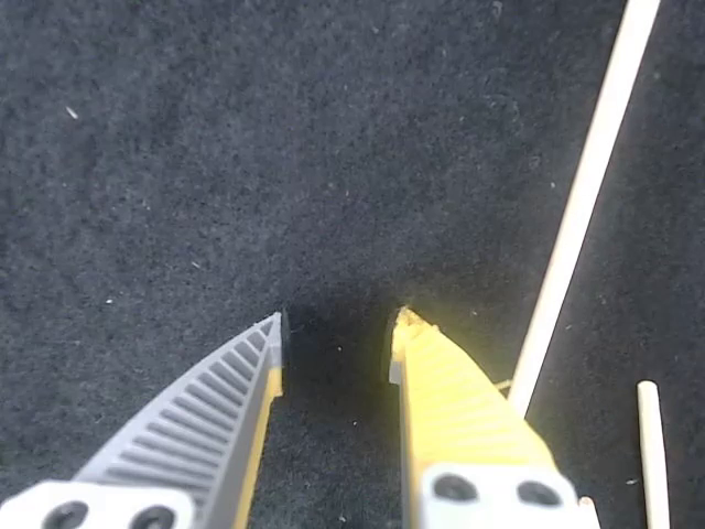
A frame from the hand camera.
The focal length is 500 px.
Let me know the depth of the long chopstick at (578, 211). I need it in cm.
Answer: ~12.0 centimeters
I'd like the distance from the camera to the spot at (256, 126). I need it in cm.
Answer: ~11.3 centimeters
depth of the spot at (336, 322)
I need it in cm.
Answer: ~12.8 centimeters
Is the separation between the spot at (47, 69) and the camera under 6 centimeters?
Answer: no
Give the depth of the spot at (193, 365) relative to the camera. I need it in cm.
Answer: ~12.8 centimeters
